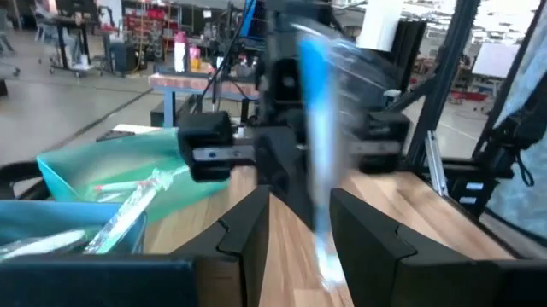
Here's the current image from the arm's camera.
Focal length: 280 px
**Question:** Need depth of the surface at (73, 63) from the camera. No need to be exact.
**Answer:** 515 cm.

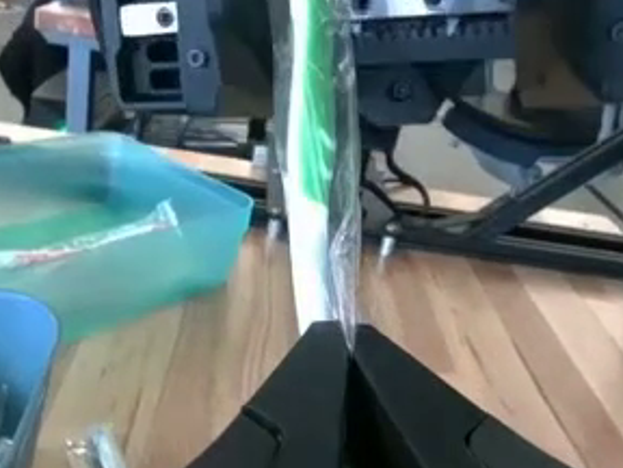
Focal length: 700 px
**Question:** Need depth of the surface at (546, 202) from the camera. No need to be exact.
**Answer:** 68 cm.

